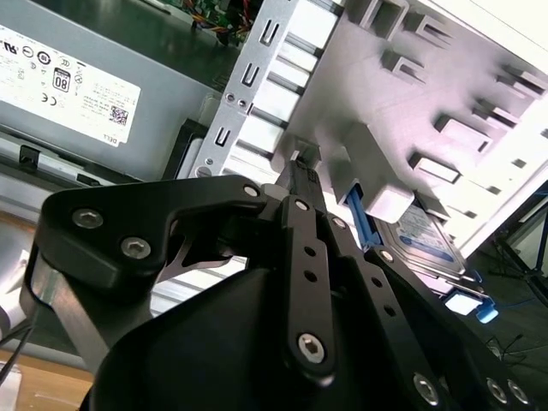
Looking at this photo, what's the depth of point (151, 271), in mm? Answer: Approx. 72 millimetres
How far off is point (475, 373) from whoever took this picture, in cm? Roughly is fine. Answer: Approx. 8 centimetres
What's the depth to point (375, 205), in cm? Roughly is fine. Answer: Approx. 25 centimetres
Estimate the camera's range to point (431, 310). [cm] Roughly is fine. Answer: Approx. 10 centimetres
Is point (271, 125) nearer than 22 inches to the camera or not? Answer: Yes
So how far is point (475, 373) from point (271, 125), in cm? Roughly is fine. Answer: Approx. 32 centimetres
